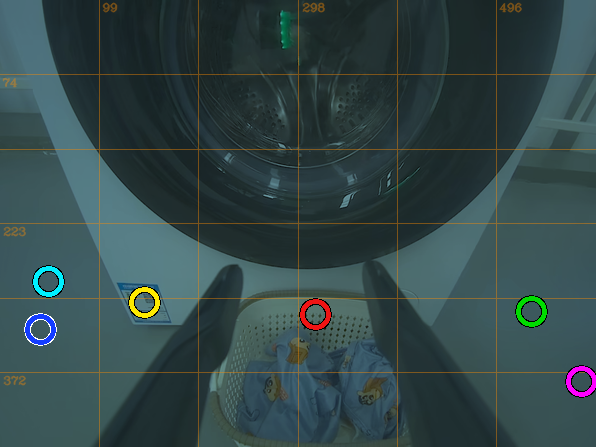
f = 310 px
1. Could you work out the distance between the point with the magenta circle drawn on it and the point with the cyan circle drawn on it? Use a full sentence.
The point with the magenta circle drawn on it and the point with the cyan circle drawn on it sit about 107.5 centimetres from each other.
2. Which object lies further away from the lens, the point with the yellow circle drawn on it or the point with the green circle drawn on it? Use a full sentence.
In this photo, of the point with the yellow circle drawn on it and the point with the green circle drawn on it, the more distant one is the point with the green circle drawn on it.
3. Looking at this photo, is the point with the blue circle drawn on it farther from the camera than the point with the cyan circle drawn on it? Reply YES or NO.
NO.
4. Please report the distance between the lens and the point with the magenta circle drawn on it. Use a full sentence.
The point with the magenta circle drawn on it appears at a camera distance of 52.6 centimetres.
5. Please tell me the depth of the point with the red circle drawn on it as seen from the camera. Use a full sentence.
Seen from the camera, the point with the red circle drawn on it lies at a depth of 52.3 centimetres.
